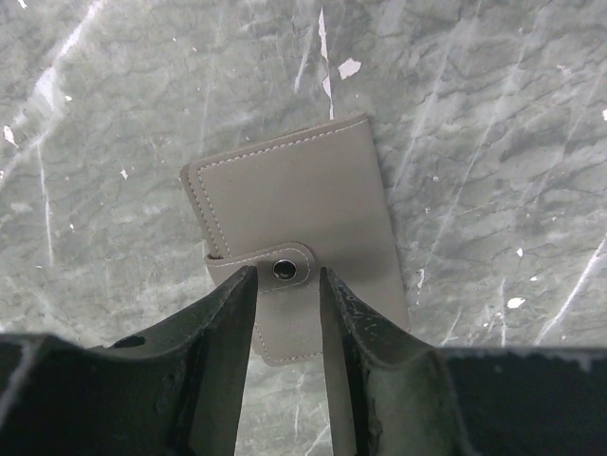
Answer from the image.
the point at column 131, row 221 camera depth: 0.171 m.
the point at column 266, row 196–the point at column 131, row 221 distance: 0.066 m.
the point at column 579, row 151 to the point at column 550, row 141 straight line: 0.014 m.
